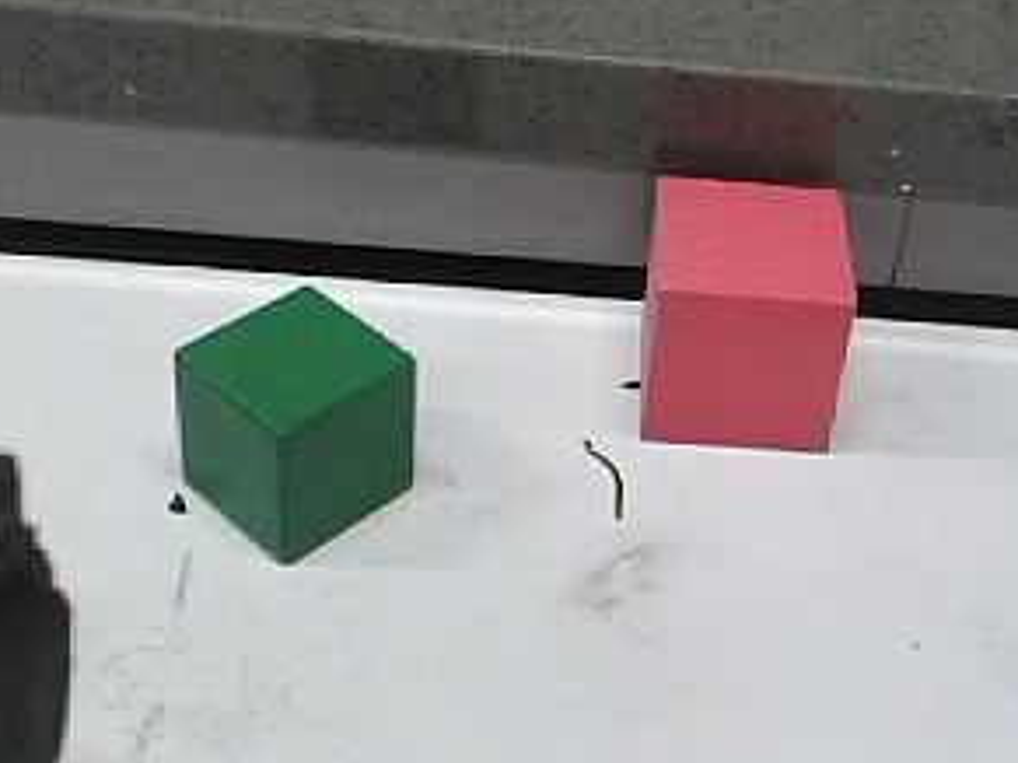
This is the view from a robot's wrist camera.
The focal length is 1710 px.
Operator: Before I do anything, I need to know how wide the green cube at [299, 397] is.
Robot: 7.5 cm
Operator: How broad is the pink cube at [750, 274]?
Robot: 5.9 cm
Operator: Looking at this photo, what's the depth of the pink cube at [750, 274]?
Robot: 50.6 cm
